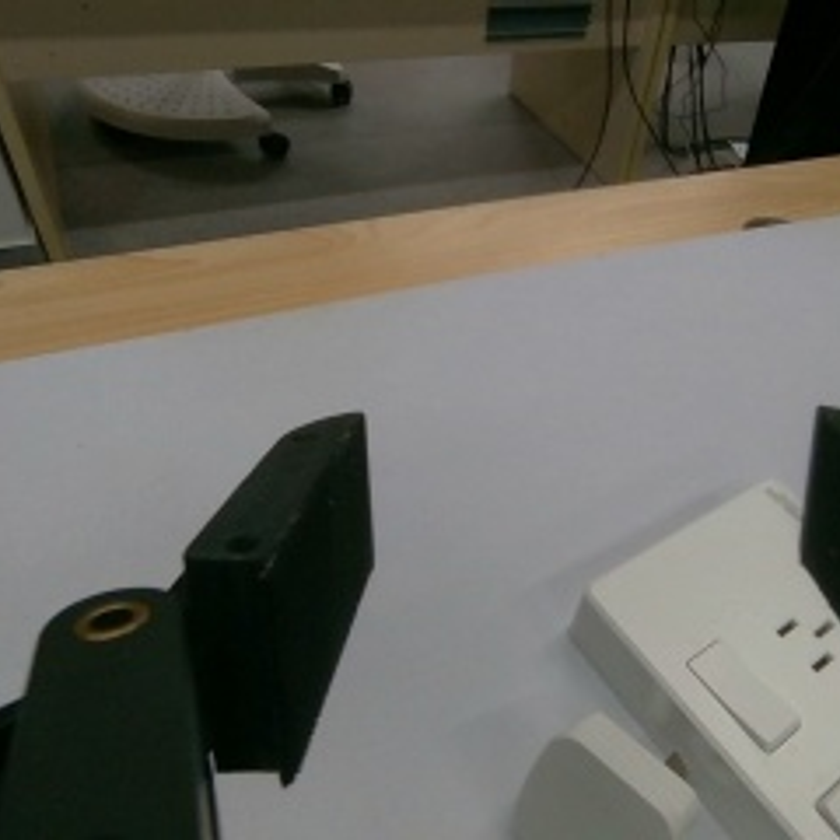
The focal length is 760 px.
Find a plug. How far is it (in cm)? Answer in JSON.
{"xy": [607, 789], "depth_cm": 16.9}
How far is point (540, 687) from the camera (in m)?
0.220
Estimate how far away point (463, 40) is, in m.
1.385
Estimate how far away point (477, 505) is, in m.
0.266
